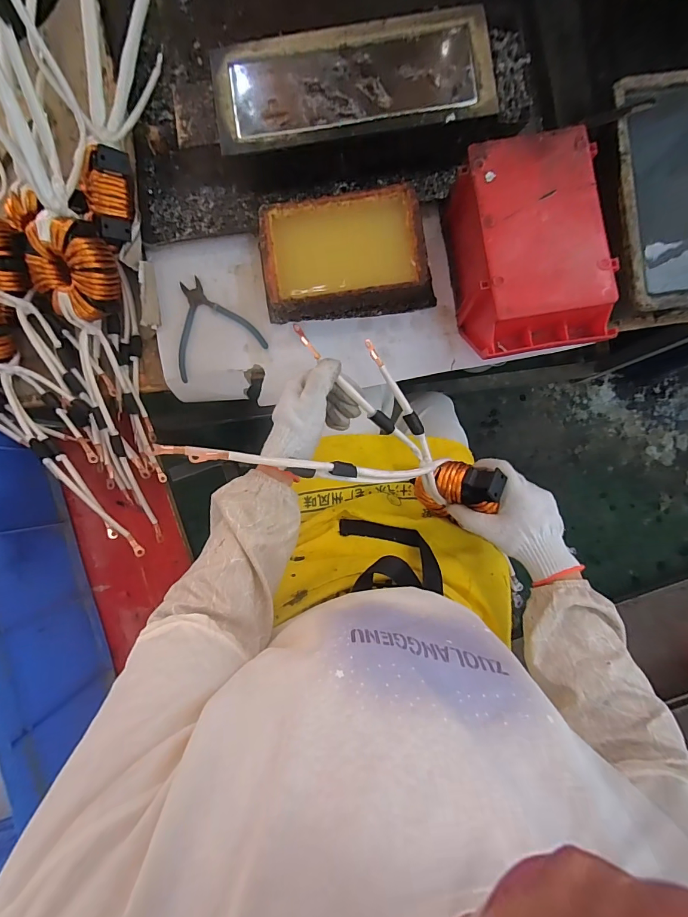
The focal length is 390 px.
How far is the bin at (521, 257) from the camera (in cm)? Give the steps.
Opposite edges: (510, 137), (544, 350)
True size ≈ 27.0 cm
Size in the image = √((544 - 510)² + (350 - 137)²) = 216 px
Depth = focal length × true size / size in the image = 390 × 27.0 / 216 = 48.8 cm
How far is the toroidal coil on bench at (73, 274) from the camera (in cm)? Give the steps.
Opposite edges: (81, 220), (81, 320)
True size ≈ 12.9 cm
Size in the image = 320 - 220 = 100 px
Depth = focal length × true size / size in the image = 390 × 12.9 / 100 = 50.3 cm
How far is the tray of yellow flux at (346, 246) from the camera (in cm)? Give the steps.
Opposite edges: (262, 270), (425, 245)
True size ≈ 22.1 cm
Size in the image = √((425 - 262)² + (270 - 245)²) = 165 px
Depth = focal length × true size / size in the image = 390 × 22.1 / 165 = 52.2 cm
